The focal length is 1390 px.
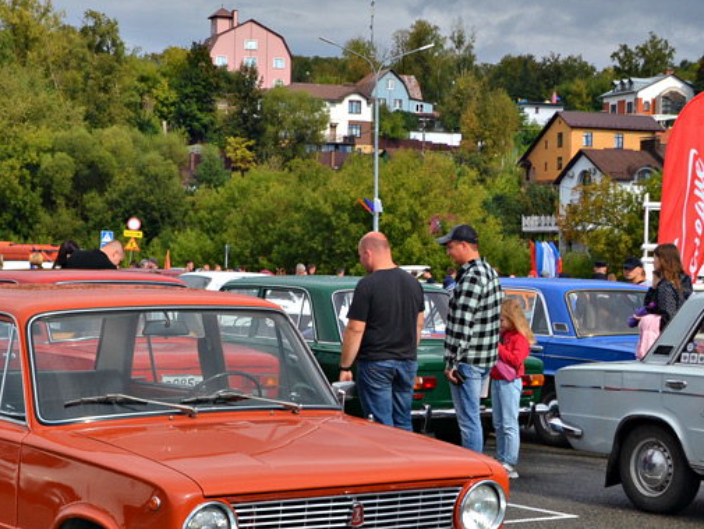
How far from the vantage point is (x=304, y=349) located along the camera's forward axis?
6.69m

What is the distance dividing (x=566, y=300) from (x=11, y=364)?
9367mm

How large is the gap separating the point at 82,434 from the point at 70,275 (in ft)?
16.7

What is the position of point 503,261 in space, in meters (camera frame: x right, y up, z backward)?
(5.65, 0.09, -53.33)

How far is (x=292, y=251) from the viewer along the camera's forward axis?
53.8 m

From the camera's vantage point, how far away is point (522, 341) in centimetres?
1091

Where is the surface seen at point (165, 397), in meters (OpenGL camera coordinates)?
(-0.83, -0.59, -6.15)

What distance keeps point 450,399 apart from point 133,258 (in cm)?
3670

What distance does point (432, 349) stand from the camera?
1313cm

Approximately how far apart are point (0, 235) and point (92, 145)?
22.4 feet

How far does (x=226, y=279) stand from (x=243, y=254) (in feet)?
136

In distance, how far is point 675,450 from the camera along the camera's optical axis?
10.5 metres

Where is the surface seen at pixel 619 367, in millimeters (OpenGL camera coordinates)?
(2031, -794, -10943)

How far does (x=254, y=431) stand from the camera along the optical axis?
595cm

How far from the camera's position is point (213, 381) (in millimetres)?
6332

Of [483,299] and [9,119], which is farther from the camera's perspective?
[9,119]

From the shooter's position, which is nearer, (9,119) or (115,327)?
(115,327)

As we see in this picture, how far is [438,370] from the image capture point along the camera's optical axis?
41.9 ft

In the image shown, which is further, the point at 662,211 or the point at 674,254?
the point at 662,211

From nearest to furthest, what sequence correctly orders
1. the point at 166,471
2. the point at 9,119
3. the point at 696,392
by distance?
the point at 166,471 < the point at 696,392 < the point at 9,119

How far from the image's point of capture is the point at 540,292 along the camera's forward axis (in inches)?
587

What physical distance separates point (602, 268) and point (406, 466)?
1531cm

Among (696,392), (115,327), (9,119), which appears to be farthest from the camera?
(9,119)
